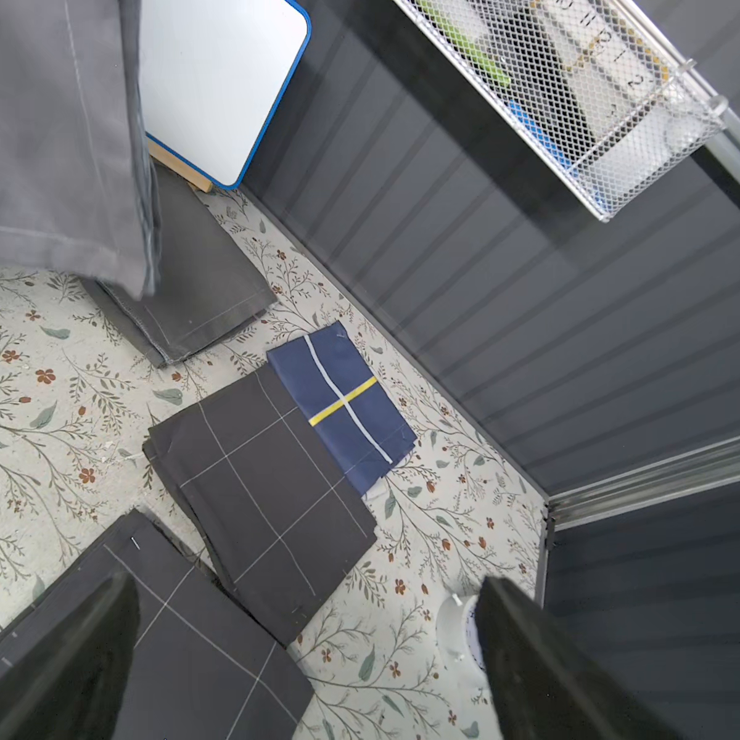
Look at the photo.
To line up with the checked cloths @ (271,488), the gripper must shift left.
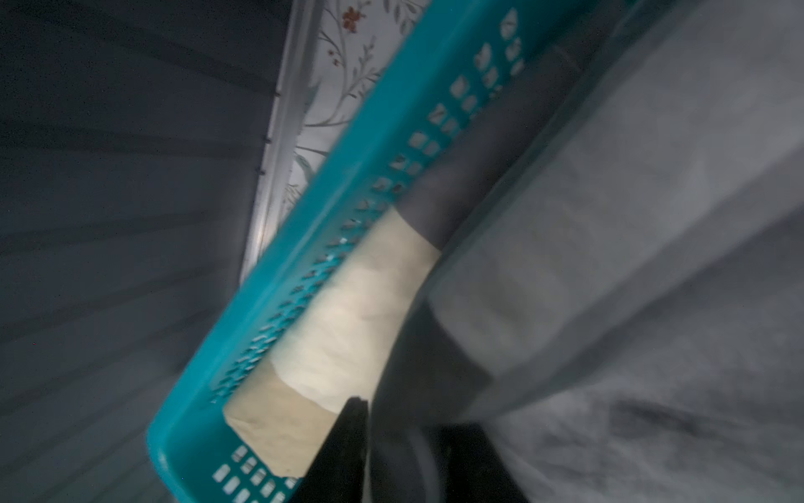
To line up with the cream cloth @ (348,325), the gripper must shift left.
